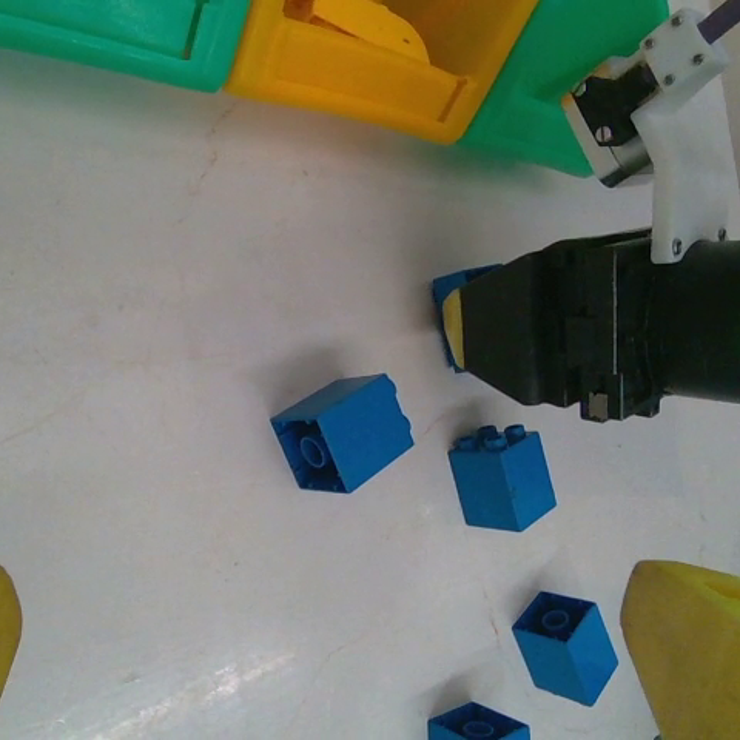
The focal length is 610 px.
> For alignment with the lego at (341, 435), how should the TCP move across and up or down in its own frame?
To line the gripper up with the lego at (341, 435) in its own frame, it should move 9 mm right and 45 mm down.
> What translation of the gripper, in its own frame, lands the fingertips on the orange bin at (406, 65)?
It's 35 mm right, 77 mm up and 197 mm forward in the gripper's frame.
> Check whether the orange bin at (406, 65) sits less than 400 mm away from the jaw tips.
yes
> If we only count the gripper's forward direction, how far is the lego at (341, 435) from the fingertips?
Something like 118 mm.
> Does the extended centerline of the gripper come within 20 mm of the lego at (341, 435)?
no
